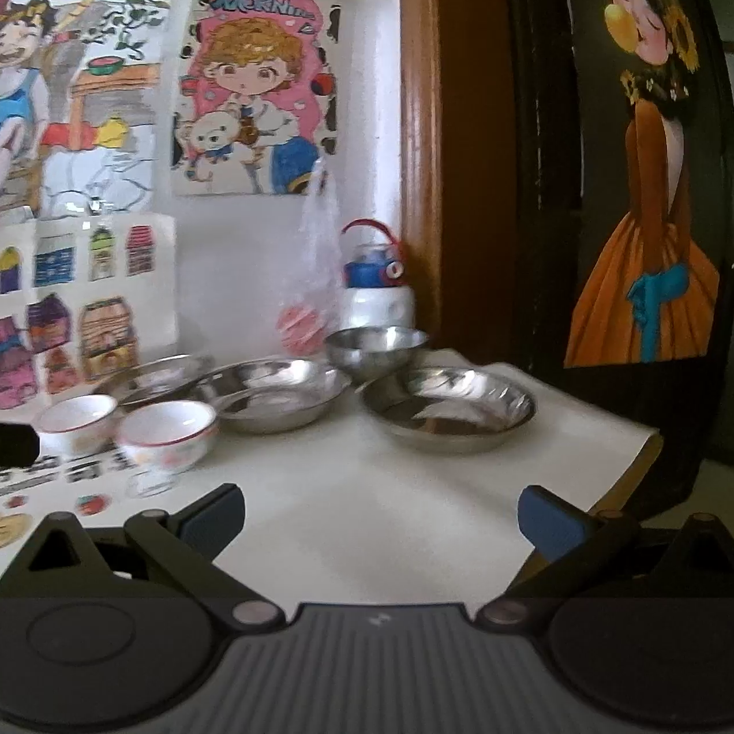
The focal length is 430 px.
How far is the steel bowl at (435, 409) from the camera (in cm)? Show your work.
True size ≈ 15.3 cm
Edges: (364, 407), (534, 413)
Size in pixels = √((534 − 364)² + (413 − 407)²) = 170 px
Depth = focal length × true size ÷ size in pixels = 430 × 15.3 ÷ 170 = 38.7 cm
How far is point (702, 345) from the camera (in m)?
0.969
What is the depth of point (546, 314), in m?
0.782
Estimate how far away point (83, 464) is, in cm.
31.0
